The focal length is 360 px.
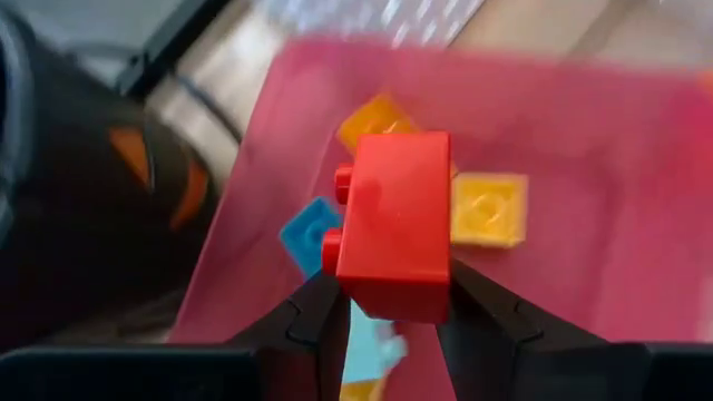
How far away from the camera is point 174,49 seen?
280 mm

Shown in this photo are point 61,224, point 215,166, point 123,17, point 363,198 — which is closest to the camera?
point 363,198

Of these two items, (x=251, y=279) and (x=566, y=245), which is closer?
(x=566, y=245)

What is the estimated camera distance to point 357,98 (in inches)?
8.51

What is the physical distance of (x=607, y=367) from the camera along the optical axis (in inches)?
1.53

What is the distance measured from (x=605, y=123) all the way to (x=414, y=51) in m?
0.09

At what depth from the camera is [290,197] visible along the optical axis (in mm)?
220

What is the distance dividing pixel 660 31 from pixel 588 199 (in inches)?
4.01

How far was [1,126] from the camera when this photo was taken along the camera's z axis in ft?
0.39

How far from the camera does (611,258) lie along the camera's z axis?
17.6cm

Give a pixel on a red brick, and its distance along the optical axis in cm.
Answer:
(392, 223), 6.8 cm

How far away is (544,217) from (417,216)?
0.486 ft

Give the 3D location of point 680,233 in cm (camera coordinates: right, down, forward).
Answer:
(15.4, 1.4, 17.1)

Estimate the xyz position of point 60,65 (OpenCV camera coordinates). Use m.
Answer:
(-0.122, -0.057, 0.146)

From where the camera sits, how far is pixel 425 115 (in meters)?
0.21

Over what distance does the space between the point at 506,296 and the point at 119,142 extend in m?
0.16

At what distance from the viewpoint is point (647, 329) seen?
0.17 metres

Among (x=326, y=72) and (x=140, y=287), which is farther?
(x=326, y=72)
